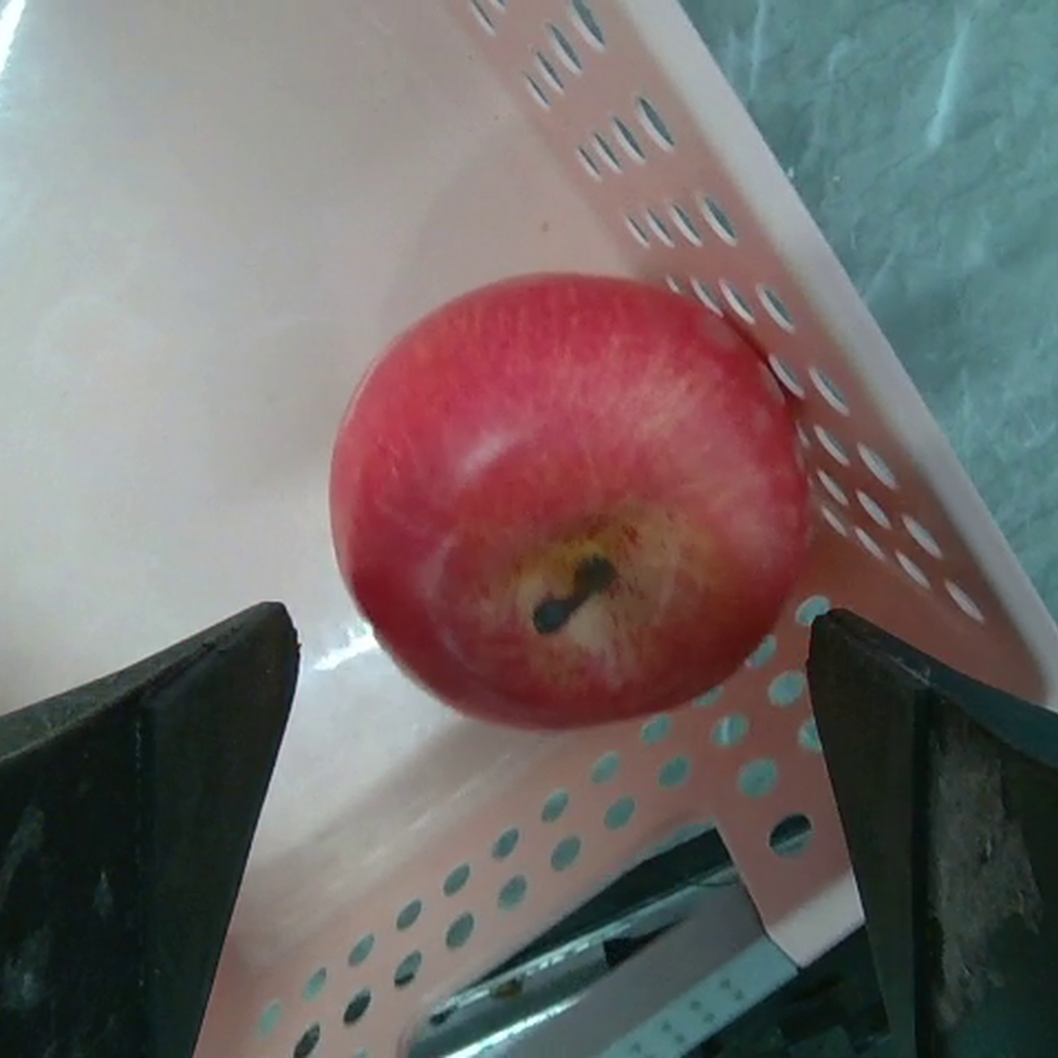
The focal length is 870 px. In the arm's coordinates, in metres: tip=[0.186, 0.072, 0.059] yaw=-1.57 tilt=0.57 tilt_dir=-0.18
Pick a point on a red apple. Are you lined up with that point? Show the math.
Red apple: at (571, 486)
Going straight down, the gripper lands at: (567, 620)
Offset right in the image ≈ -0.001 m
Offset up in the image ≈ 0.029 m
Image right, in the arm's axes = (cos(yaw), sin(yaw)) = (cos(-1.57), sin(-1.57)) = (0.001, -1.000)
Image up, in the arm's axes = (-sin(yaw), cos(yaw)) = (1.000, 0.001)
Move = offset right × image right + offset up × image up = -0.001 × (0.001, -1.000) + 0.029 × (1.000, 0.001) = (0.029, 0.001) m
New position = tip + move = (0.186, 0.072) + (0.029, 0.001) = (0.215, 0.073) m
Distance to move = √(0.029² + 0.001²) = 0.029 m
Lined up (within 0.02 m)? 0.029 ≥ 0.02, so no
